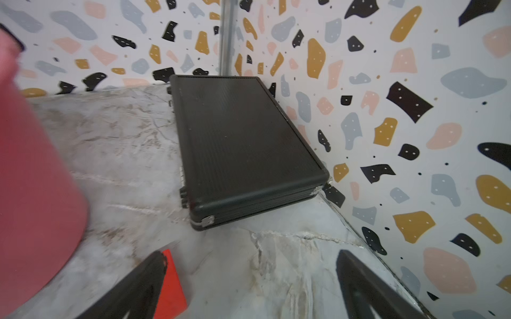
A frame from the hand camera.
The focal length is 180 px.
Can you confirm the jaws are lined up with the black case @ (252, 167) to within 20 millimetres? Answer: No
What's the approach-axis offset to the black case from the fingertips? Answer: 156 millimetres
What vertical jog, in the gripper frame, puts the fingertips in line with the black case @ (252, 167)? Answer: Down: 35 millimetres
